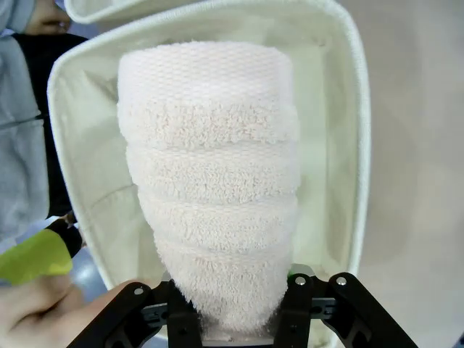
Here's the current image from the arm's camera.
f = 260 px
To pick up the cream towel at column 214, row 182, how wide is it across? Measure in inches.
Maybe 2.3 in.
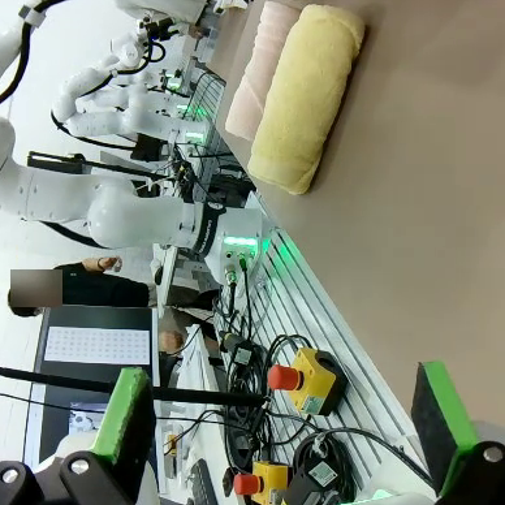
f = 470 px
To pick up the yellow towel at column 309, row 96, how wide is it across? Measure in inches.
Maybe 3.2 in.
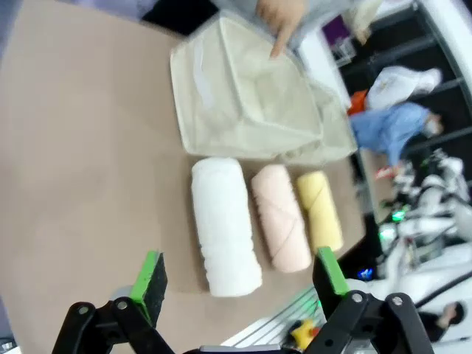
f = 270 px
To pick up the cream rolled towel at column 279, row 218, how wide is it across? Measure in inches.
Maybe 3.3 in.
